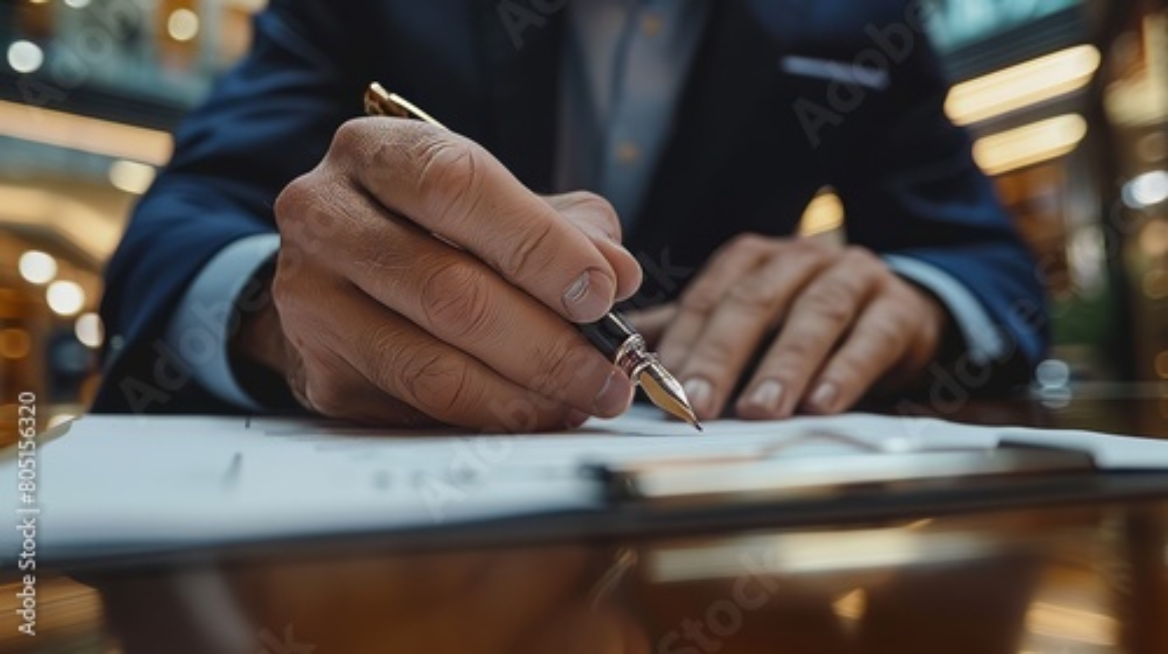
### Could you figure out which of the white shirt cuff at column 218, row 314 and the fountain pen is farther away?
the white shirt cuff

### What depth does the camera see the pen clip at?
approx. 0.362m

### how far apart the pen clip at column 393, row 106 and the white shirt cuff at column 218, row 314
approx. 0.127m

